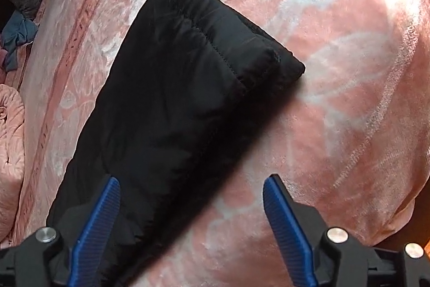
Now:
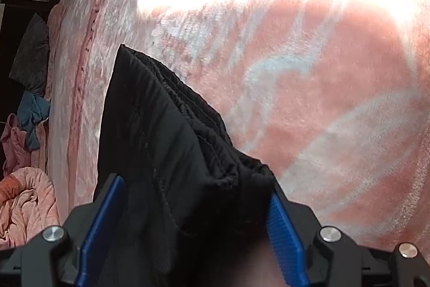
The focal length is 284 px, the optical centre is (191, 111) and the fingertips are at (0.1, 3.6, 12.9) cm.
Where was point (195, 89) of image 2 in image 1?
[235, 9]
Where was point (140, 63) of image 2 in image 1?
out of view
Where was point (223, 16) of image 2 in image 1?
out of view
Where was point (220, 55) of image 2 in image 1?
out of view
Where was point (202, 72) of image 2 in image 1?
out of view
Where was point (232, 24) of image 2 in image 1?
out of view
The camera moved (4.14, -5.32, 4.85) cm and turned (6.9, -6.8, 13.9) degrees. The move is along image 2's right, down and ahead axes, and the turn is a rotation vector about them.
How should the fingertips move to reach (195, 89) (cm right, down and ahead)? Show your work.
Match in image 1: (235, 9)
Lens distortion: too large to triangulate
Depth by eye: about 18.0 cm
Right of the camera = (x - centre x) * depth / focal length = (195 - 191) * 18.0 / 284 = 0.3 cm
Down from the camera = (y - centre y) * depth / focal length = (89 - 111) * 18.0 / 284 = -1.4 cm
Offset = (right, down, depth) - fingertips = (0.3, -1.4, 18.0) - (0.1, 3.6, 12.9) = (0.2, -5.0, 5.1) cm
Would closing now pinch that exact spot? no
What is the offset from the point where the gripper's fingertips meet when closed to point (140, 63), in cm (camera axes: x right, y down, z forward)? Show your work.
Match in image 1: out of view, so can't triangulate
Depth by eye: about 20.2 cm
Right of the camera = (x - centre x) * depth / focal length = (140 - 191) * 20.2 / 284 = -3.6 cm
Down from the camera = (y - centre y) * depth / focal length = (63 - 111) * 20.2 / 284 = -3.4 cm
Offset = (right, down, depth) - fingertips = (-3.6, -3.4, 20.2) - (0.1, 3.6, 12.9) = (-3.7, -7.0, 7.3) cm
Would closing now pinch that exact spot? no
